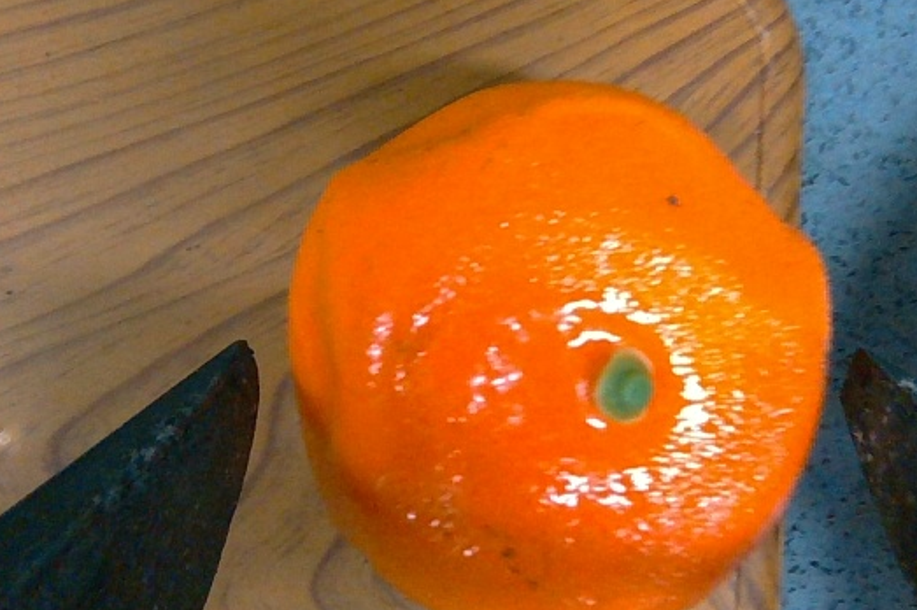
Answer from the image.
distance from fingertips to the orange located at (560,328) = 2.9 cm
